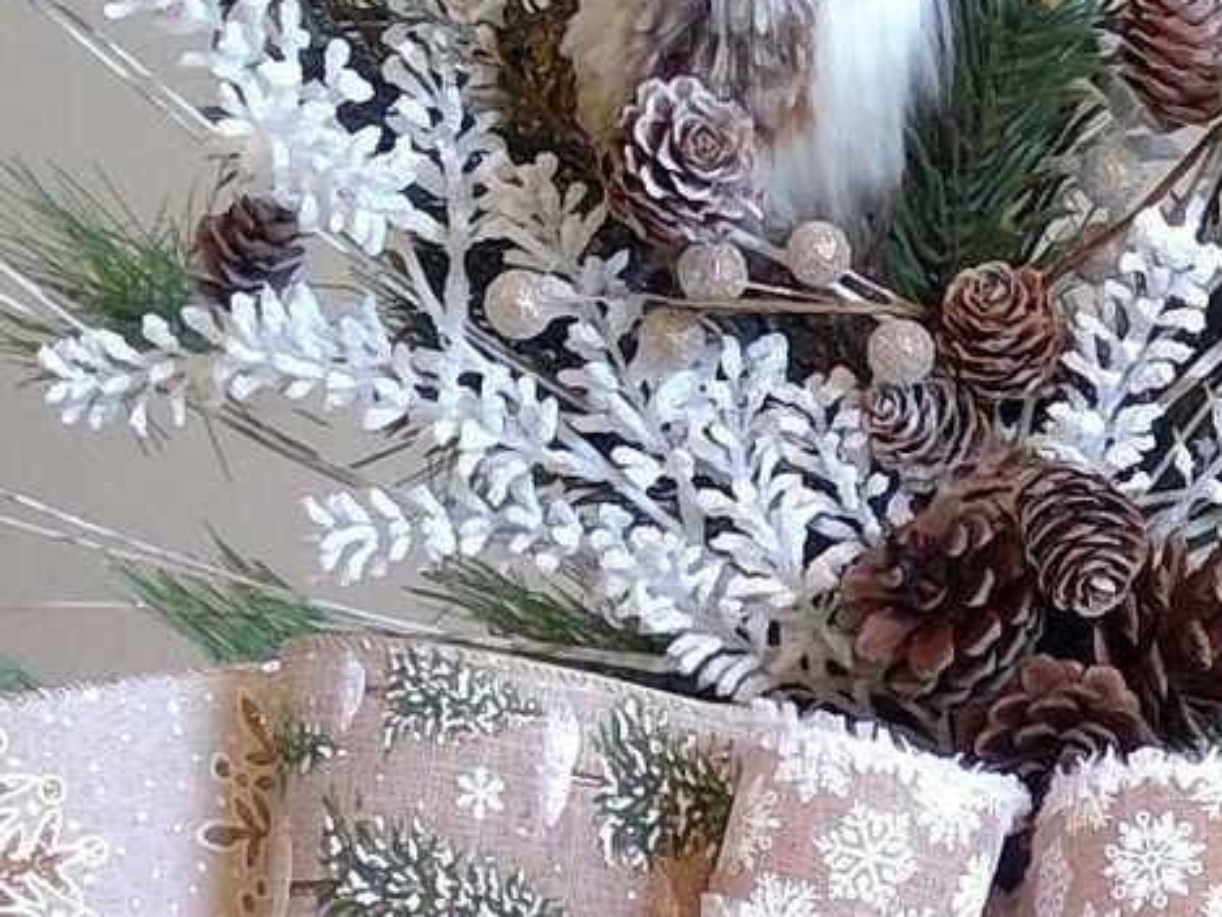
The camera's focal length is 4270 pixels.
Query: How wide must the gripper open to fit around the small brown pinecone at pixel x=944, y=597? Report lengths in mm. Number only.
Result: 45
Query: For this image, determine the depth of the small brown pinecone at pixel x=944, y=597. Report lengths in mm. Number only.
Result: 802
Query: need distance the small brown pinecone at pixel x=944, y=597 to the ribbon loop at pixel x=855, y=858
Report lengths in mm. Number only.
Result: 59
